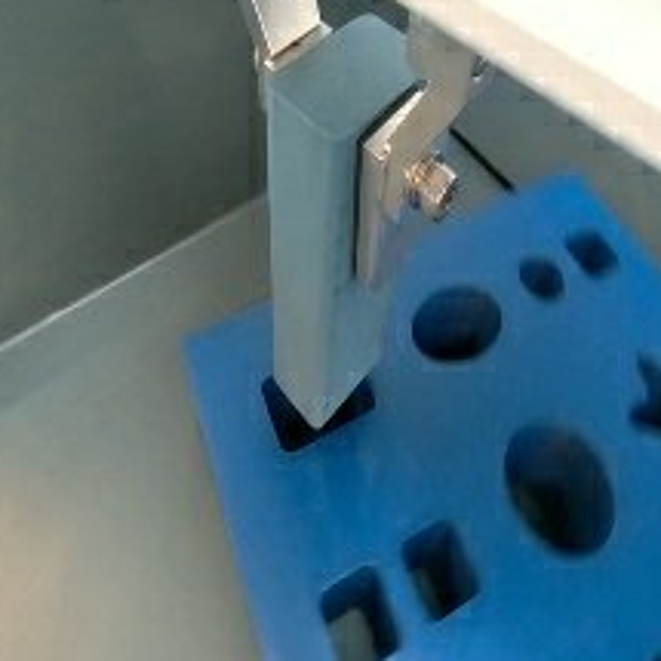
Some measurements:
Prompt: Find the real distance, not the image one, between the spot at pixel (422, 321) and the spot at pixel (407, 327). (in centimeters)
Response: Approximately 1.8 centimeters.

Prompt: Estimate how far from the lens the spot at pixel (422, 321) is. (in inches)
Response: Approximately 9.4 inches.

